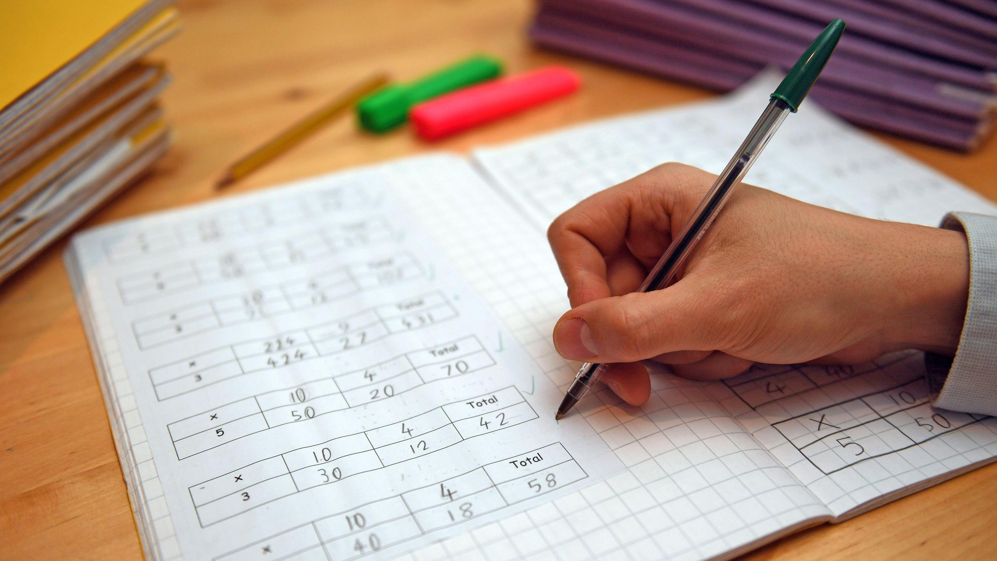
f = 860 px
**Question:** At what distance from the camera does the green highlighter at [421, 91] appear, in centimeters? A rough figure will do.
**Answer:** Roughly 46 cm.

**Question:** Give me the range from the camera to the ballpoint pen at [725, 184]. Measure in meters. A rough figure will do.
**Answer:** Roughly 0.27 m.

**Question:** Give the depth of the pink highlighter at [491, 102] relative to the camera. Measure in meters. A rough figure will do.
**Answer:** Roughly 0.46 m.

